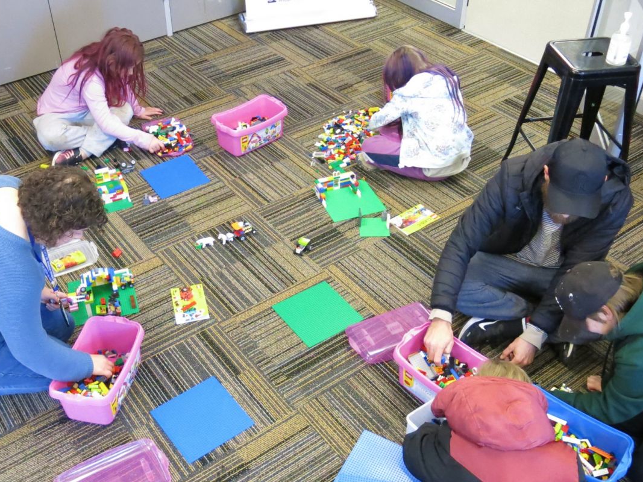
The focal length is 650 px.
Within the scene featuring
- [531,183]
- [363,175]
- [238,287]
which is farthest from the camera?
[363,175]

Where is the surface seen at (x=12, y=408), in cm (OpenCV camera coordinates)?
(-106, 57, 225)

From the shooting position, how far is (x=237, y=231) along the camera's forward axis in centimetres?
292

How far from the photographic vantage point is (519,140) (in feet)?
11.6

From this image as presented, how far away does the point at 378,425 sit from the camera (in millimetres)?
2223

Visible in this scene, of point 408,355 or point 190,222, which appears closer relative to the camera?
point 408,355

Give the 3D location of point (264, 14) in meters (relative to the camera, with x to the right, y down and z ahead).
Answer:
(-0.38, -1.53, 4.41)

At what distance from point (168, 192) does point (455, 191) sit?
1407 millimetres

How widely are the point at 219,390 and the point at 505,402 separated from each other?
1114 millimetres

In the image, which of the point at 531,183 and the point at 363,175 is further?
the point at 363,175

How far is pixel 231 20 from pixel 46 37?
128 centimetres

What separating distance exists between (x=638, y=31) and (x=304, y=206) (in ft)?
5.77

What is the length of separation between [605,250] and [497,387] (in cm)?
92

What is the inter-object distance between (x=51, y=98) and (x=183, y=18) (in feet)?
4.64

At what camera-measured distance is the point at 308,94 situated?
3.88 meters

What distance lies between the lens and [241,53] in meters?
4.24

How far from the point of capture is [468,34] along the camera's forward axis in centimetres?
451

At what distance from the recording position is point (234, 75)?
402 centimetres

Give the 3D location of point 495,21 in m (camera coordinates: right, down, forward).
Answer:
(1.15, -1.46, 4.31)

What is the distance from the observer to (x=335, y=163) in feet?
11.0

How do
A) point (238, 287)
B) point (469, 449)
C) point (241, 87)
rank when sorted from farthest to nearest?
1. point (241, 87)
2. point (238, 287)
3. point (469, 449)

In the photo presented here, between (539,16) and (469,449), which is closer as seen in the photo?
(469,449)

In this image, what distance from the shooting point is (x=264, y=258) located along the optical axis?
2.84 meters
